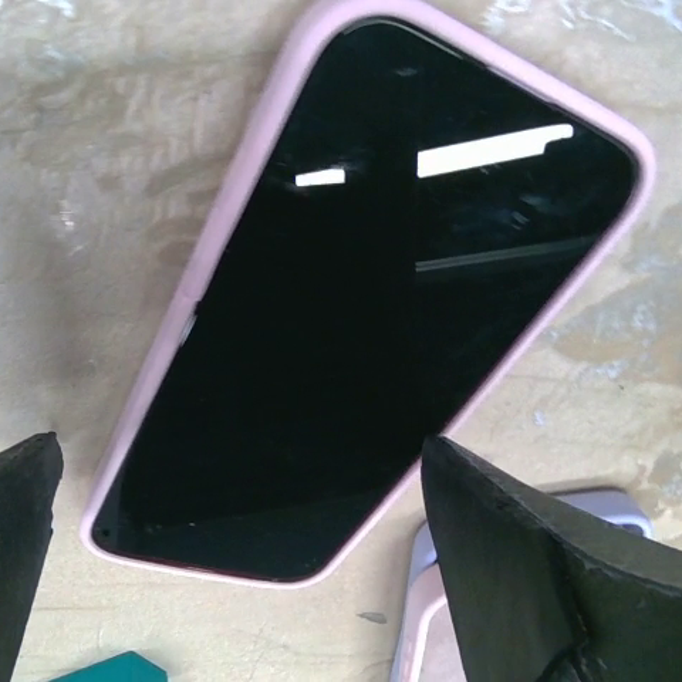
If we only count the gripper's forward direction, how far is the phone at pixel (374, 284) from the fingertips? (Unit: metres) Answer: 0.012 m or so.
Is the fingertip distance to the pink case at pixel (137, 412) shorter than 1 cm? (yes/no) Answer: No
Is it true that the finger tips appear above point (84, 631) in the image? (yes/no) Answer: Yes.
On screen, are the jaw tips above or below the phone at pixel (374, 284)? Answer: In the picture, the jaw tips are below the phone at pixel (374, 284).
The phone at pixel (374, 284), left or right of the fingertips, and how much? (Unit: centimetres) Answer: Estimate: 2.9 cm right.
